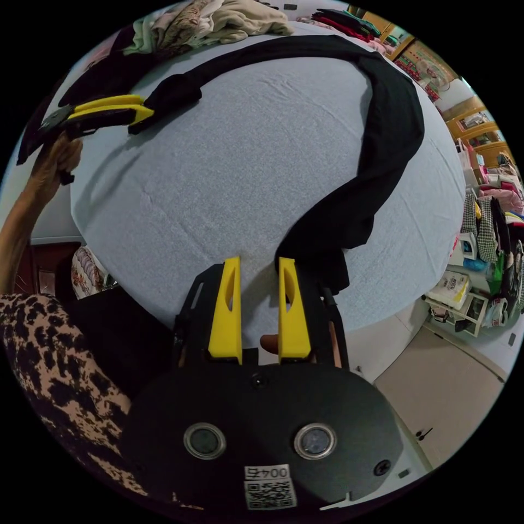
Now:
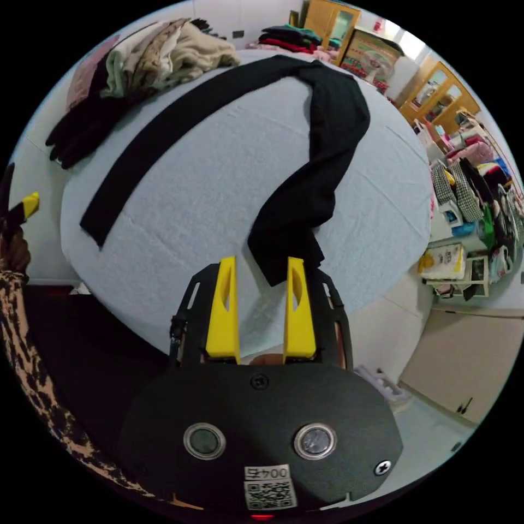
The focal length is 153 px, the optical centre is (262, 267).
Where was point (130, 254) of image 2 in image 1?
[147, 236]
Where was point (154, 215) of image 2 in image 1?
[177, 199]
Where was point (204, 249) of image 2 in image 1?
[231, 248]
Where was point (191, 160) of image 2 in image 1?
[226, 140]
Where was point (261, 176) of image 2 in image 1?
[304, 178]
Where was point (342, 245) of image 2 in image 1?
[364, 270]
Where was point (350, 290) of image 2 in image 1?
[357, 311]
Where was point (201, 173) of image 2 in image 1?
[236, 158]
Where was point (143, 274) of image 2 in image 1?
[161, 260]
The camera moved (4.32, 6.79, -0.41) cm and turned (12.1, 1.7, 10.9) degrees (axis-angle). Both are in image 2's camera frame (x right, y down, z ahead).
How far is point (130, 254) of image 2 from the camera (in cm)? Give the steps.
In image 1: (147, 236)
Lens distortion: too large to triangulate
Estimated depth ≈ 26.7 cm
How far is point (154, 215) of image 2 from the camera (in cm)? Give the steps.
In image 1: (177, 199)
Lens distortion: too large to triangulate
Estimated depth ≈ 26.9 cm
